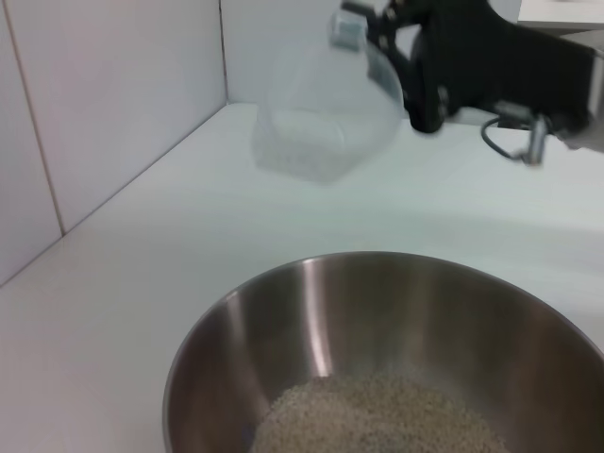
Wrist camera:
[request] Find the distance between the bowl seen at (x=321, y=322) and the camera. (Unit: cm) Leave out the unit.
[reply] 38.1
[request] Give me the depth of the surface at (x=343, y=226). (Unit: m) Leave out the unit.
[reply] 0.567
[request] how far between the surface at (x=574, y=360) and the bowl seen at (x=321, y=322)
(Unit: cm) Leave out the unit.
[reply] 15.0
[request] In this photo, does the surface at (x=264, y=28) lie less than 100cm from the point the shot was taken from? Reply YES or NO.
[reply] YES
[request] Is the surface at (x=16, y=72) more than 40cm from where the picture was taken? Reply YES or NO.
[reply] YES
